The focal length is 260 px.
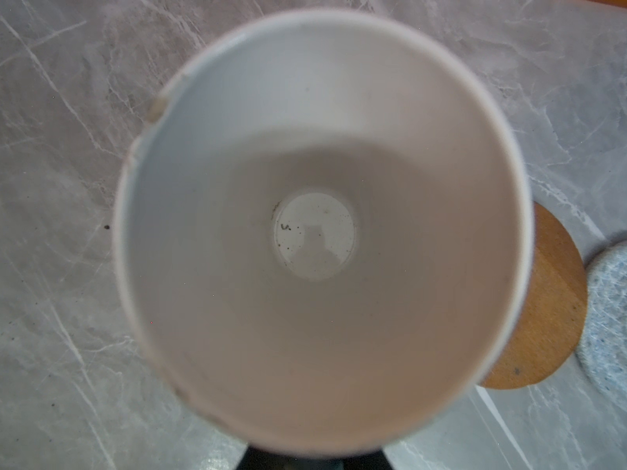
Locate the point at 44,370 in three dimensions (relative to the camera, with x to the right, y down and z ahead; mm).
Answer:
(-164, 77, 161)

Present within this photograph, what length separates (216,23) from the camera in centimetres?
17.9

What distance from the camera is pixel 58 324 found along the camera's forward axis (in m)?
0.163

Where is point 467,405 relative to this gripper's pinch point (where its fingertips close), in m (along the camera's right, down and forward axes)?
(0.095, 0.048, 0.069)

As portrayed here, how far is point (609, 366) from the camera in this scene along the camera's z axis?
0.160 metres

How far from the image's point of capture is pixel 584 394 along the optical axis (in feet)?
0.542

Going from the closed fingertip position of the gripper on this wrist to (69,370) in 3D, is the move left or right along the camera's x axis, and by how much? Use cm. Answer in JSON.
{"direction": "left", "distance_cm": 14.8}

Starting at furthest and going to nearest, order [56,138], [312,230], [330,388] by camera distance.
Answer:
[56,138] > [312,230] > [330,388]

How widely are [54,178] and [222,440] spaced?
7.39 inches

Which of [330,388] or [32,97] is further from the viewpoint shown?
[32,97]

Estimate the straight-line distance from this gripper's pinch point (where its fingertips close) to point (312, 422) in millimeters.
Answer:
43

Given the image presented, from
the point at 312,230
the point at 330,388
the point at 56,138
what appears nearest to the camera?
the point at 330,388

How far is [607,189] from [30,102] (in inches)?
15.24

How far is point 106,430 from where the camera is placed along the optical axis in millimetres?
160

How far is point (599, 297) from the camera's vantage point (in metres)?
0.163

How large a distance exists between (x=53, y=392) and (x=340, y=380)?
197 mm

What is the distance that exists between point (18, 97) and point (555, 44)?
36.8 centimetres

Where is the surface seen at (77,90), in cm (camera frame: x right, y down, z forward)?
(-15.7, -9.1, 17.4)

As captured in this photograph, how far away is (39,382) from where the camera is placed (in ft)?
0.528

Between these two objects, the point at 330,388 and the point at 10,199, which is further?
the point at 10,199

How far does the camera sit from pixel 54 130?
17.2cm

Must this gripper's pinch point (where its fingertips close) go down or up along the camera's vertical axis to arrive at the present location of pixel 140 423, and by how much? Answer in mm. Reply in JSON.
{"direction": "down", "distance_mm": 57}

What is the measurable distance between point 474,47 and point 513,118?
0.175 feet

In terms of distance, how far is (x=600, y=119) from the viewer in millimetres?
179

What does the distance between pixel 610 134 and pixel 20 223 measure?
1.287ft

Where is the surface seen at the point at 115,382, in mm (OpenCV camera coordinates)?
(-120, 84, 162)
